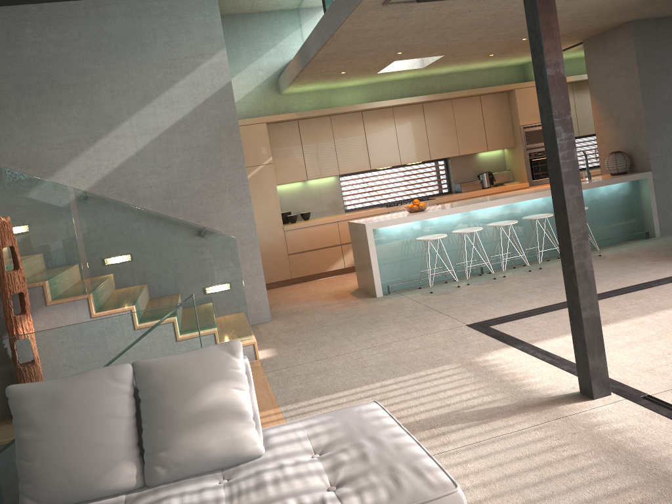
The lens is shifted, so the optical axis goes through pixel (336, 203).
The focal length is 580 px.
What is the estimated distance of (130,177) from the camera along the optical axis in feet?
20.6

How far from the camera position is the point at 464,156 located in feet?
33.2

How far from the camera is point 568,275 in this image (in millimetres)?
3378

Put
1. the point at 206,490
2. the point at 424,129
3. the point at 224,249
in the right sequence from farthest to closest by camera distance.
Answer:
the point at 424,129 > the point at 224,249 > the point at 206,490

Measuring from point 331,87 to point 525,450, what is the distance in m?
7.27

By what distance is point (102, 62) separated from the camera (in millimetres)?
6207

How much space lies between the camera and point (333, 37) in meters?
6.07

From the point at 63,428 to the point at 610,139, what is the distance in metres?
8.29

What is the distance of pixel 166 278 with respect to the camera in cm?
510

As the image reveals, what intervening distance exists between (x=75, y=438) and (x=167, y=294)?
2.87 metres

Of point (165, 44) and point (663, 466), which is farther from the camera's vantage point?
point (165, 44)

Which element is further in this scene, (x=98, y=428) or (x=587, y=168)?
(x=587, y=168)

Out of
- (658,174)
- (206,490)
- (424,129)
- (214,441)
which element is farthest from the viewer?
(424,129)

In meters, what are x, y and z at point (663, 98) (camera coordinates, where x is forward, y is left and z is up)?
(7.93, -4.48, 1.44)

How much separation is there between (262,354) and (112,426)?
3.08 meters

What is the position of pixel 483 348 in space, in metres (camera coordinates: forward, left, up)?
(4.53, -1.15, -1.14)

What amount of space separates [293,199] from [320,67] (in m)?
2.56

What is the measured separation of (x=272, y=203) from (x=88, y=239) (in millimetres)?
3941

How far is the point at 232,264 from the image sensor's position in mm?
5237

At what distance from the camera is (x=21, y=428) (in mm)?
2272

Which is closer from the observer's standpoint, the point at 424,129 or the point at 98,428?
the point at 98,428

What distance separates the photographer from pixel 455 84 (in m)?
10.1

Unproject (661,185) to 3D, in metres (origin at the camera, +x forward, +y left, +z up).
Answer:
(7.92, -4.44, 0.25)
